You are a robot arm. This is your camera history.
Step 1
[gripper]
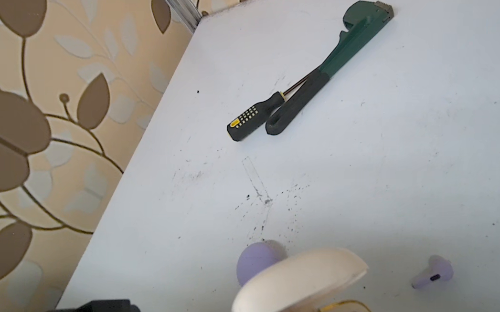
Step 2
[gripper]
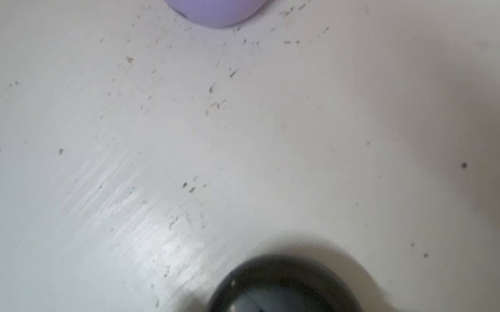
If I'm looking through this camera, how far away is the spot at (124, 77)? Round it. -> approx. 5 inches
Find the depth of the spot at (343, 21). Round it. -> approx. 5 inches
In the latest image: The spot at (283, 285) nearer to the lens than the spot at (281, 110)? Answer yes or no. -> yes
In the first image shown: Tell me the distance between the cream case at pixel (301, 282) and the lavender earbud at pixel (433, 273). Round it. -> approx. 8 inches
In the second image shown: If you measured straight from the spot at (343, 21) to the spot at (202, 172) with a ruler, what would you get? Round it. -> approx. 3 inches
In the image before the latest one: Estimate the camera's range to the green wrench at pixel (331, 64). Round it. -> approx. 17 inches
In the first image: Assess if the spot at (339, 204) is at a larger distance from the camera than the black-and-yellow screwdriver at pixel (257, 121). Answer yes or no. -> no
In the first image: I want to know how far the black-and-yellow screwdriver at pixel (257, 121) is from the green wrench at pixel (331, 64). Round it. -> approx. 5 inches
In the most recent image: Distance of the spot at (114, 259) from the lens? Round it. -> approx. 5 inches
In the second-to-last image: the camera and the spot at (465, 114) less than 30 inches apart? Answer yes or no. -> yes
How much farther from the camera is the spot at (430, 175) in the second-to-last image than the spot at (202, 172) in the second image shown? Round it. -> 7 inches
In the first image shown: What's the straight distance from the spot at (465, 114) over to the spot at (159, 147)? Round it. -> approx. 18 inches
